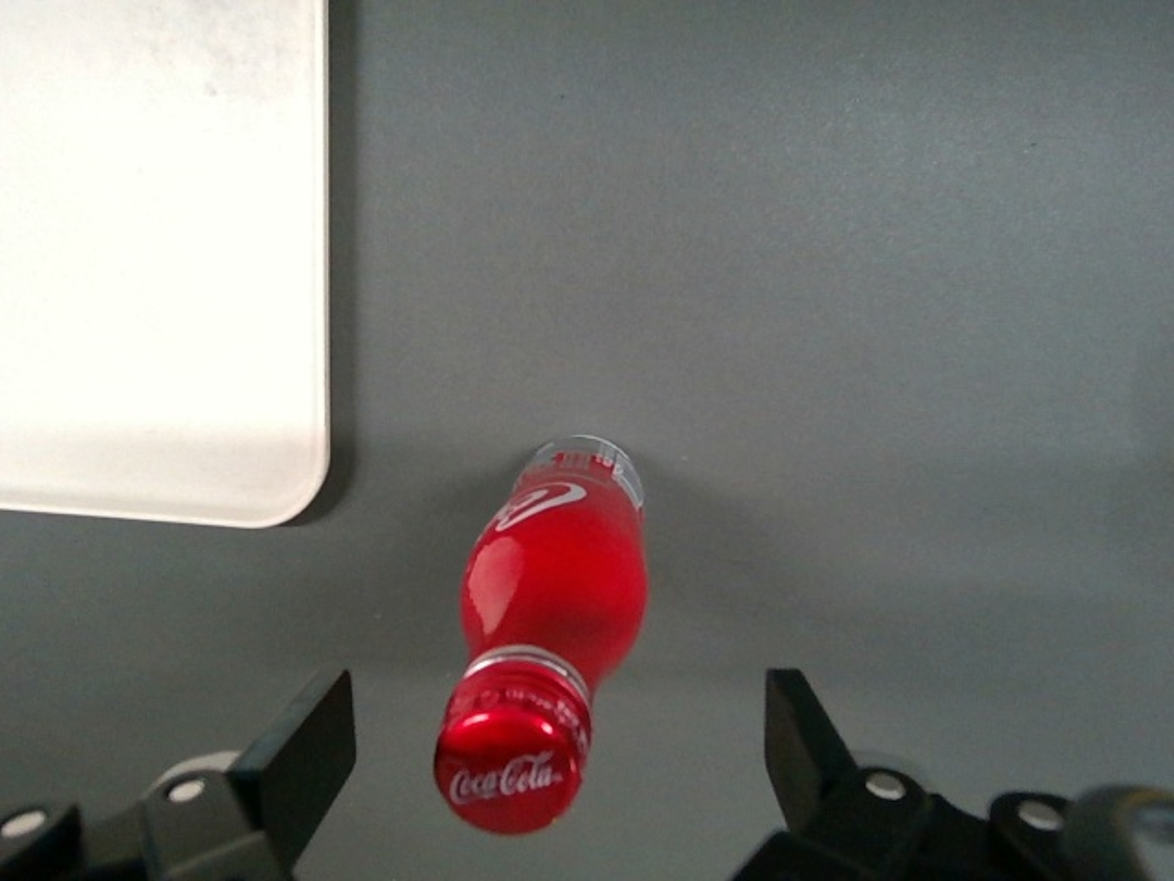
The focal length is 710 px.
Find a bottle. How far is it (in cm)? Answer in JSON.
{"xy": [556, 582], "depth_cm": 16.7}
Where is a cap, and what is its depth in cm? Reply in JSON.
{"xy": [516, 733], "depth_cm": 12.2}
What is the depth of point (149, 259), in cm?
28.8
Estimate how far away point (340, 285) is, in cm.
28.9
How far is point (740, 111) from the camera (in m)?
0.273
